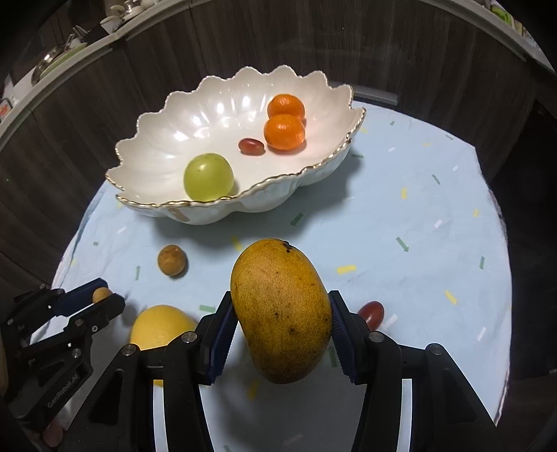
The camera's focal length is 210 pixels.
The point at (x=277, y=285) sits 9.5 cm from the camera.
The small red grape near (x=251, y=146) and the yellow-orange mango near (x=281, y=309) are 18.8 cm apart.
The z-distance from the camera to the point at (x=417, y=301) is 13.9 cm.
